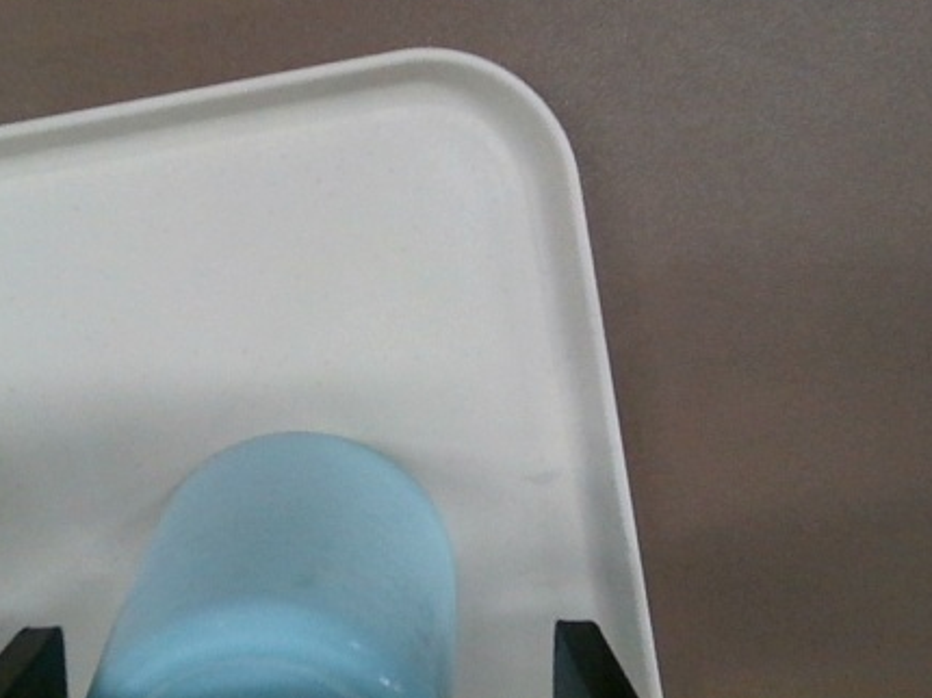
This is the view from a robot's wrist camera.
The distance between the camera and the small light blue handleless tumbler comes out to 11 centimetres.
